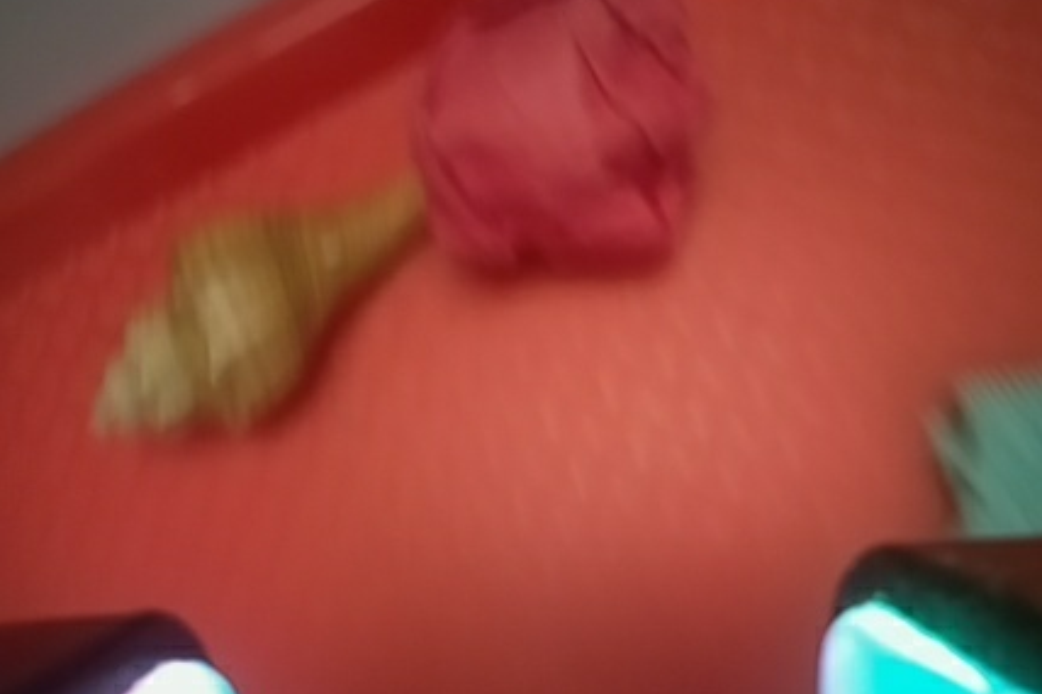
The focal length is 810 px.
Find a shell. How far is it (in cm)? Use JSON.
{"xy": [239, 325], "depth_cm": 13.2}
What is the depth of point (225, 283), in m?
0.13
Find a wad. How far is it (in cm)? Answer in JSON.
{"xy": [551, 118], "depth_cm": 11.9}
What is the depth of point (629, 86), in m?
0.12
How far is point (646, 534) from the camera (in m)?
0.14
